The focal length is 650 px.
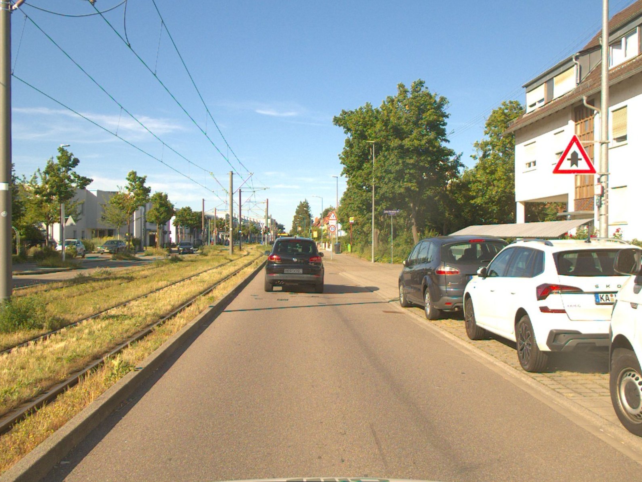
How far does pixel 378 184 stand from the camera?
4792cm

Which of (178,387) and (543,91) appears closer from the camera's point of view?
(178,387)

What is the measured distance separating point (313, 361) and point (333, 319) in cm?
478

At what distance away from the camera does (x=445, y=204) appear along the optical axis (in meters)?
51.8

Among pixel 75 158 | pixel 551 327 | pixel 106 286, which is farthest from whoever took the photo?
pixel 75 158

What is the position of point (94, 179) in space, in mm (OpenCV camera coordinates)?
(-14194, -3642, 40200)

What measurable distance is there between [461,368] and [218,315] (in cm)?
657

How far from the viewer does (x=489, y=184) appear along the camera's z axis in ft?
153

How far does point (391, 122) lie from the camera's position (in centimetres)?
4469

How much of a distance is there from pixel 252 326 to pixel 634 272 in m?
7.81

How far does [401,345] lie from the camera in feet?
32.2

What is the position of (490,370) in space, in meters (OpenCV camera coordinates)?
(2.09, 1.52, 8.03)

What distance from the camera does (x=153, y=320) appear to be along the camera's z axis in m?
12.5

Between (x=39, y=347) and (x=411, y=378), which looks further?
(x=39, y=347)

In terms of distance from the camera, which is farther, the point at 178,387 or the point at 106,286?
the point at 106,286

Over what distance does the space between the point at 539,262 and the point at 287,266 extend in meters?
11.5

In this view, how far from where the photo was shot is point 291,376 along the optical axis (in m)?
7.50

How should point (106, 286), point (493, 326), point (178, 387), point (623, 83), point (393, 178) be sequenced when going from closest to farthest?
point (178, 387)
point (493, 326)
point (106, 286)
point (623, 83)
point (393, 178)

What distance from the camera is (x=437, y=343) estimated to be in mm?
10252

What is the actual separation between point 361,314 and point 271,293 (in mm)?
5825

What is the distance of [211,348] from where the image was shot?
913cm

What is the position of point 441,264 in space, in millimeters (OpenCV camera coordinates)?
(2357, 425, 12694)

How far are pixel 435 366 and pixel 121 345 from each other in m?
4.76
